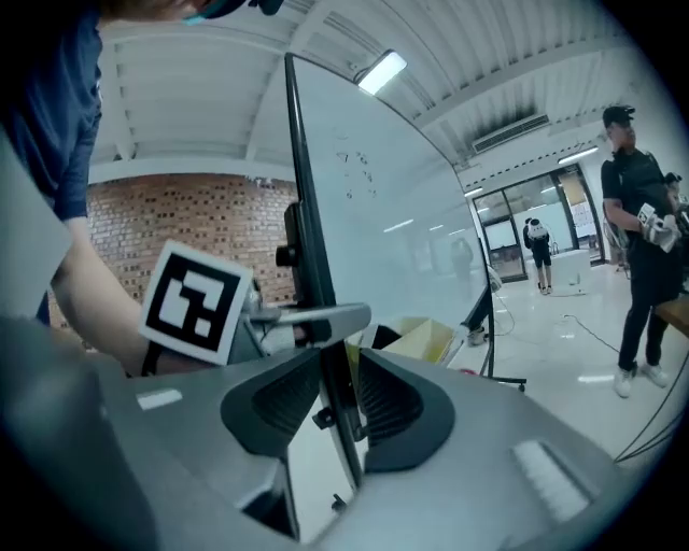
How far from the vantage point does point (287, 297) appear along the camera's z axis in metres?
1.429
